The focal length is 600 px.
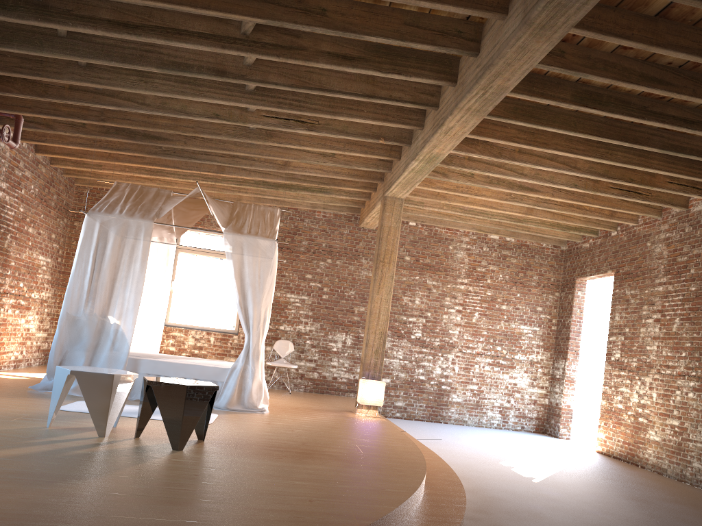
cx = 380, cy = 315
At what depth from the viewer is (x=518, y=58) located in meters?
4.35

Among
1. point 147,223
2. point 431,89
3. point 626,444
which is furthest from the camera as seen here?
point 626,444

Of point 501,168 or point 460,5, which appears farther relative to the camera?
point 501,168

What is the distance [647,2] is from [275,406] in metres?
6.13

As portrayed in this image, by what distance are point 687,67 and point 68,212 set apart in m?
9.36

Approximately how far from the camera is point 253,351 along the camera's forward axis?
7375 mm

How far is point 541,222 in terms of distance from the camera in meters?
10.6

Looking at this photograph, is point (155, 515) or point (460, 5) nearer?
point (155, 515)

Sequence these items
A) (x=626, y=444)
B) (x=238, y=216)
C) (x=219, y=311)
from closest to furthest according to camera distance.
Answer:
(x=238, y=216)
(x=626, y=444)
(x=219, y=311)

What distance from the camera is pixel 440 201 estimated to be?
31.6ft

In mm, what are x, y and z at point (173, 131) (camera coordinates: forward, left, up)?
(7228, 2488, 2195)

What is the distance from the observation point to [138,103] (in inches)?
259

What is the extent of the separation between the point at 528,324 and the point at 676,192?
14.6ft

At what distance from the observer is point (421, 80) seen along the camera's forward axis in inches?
212

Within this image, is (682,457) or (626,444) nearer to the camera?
(682,457)

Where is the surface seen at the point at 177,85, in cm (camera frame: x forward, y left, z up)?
(611, 206, 232)

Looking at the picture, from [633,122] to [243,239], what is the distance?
4.58 metres

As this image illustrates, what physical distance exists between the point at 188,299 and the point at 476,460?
5.97 metres

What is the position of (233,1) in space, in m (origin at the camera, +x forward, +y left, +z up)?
(4.49, 1.11, 2.34)

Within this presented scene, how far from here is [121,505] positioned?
3.00 metres

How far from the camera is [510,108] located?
241 inches

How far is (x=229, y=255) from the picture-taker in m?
7.35

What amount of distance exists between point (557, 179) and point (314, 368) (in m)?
5.35
